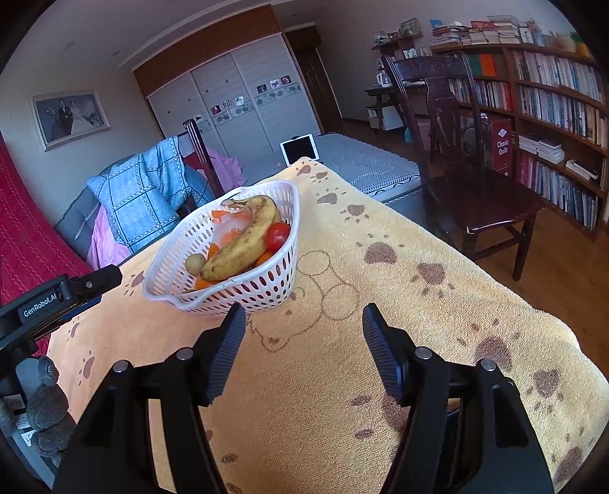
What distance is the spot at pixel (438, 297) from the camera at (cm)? 16.0 centimeters.
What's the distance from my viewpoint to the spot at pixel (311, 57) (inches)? 148.3 inches.
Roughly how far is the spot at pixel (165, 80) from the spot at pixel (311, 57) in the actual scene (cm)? 304.1 centimeters.
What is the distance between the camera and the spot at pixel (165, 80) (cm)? 249.6 centimeters.
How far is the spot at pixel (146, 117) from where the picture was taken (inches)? 101.3 inches.
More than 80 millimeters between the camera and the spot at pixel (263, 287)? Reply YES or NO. YES.
